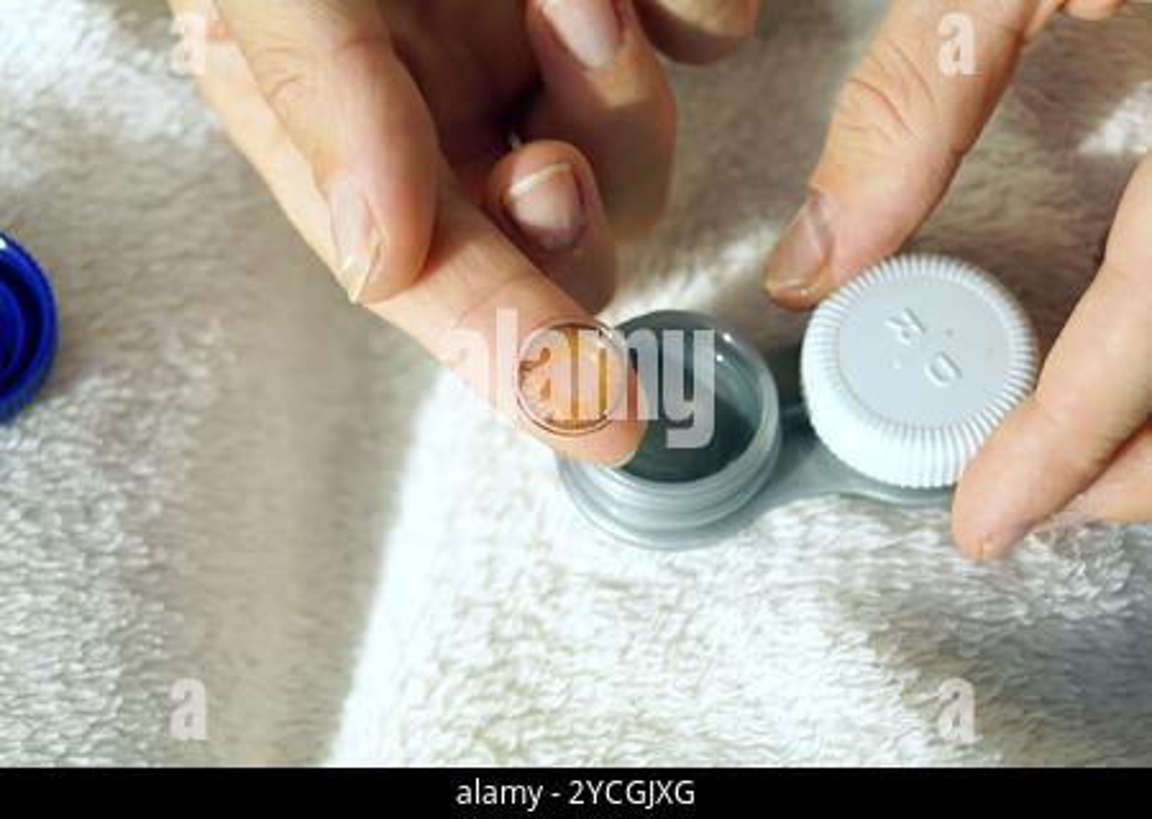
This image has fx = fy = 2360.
> longest dimension the open contact lens case at column 815, row 405
Answer in centimetres.
Approximately 6.1 cm
> Width of the brown contact lens at column 572, row 377 please. Answer in centimetres.
Approximately 1.4 cm
> Let me know whether the white screw cap at column 915, row 369 exceeds 1.2 cm in width. Reply YES or NO.
YES
> The brown contact lens at column 572, row 377 is how far from the camera? Answer in centimetres.
Approximately 27.8 cm
